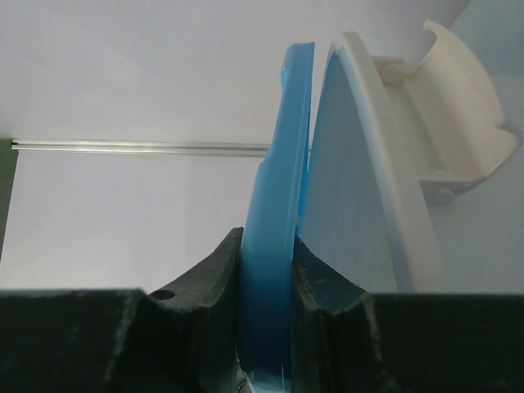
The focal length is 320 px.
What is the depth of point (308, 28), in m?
0.428
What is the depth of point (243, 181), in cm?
89.8
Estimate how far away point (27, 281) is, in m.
0.842
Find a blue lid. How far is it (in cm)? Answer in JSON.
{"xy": [266, 250], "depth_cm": 10.4}
